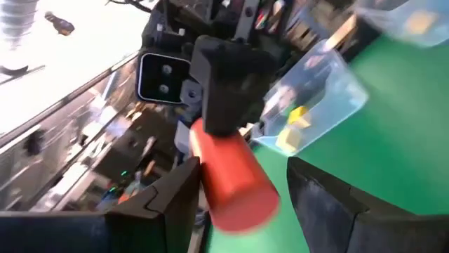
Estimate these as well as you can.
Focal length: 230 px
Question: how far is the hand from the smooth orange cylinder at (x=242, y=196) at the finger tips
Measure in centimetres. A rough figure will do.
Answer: 2 cm.

